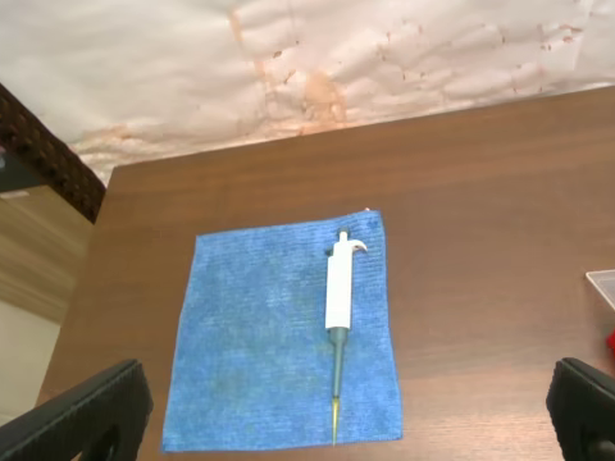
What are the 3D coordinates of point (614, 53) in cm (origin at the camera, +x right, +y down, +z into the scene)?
(46.0, -26.6, 58.4)

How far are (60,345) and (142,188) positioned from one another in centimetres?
28.3

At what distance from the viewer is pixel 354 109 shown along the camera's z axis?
0.690 metres

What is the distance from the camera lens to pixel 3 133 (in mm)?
706

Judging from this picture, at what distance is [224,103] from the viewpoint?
2.252ft

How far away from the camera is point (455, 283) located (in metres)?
0.526

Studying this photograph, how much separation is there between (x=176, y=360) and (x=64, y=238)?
0.666 meters

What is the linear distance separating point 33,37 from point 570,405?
2.445 ft

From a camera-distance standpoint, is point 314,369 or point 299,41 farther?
point 299,41

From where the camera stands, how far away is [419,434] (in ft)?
1.475

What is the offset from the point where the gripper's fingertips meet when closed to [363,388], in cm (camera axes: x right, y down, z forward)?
(5.9, 15.2, 39.2)

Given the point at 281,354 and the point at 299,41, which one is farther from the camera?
the point at 299,41

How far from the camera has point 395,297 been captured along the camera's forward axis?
53.8 cm

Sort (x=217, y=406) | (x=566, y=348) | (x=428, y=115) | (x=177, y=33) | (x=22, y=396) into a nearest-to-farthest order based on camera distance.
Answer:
(x=566, y=348) < (x=217, y=406) < (x=177, y=33) < (x=428, y=115) < (x=22, y=396)

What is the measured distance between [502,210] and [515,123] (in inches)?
6.58

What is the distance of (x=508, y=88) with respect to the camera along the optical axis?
2.105 ft

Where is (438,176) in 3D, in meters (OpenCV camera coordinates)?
(0.200, -0.083, 0.619)

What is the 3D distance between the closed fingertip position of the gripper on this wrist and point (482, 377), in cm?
43.5

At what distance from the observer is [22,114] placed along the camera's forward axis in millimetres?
710

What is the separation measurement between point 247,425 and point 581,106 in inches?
26.23

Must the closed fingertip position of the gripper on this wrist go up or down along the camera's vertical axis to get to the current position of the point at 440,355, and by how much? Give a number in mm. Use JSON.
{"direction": "down", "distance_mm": 114}

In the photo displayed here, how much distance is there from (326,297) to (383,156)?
0.830 ft

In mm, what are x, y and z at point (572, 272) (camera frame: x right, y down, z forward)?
(332, 52, 495)

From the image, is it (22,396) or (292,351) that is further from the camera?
(22,396)

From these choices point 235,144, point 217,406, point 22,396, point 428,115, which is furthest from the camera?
point 22,396

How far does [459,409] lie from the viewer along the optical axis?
45.2 cm

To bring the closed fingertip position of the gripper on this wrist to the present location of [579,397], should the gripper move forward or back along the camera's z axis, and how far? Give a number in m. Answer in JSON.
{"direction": "back", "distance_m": 0.020}
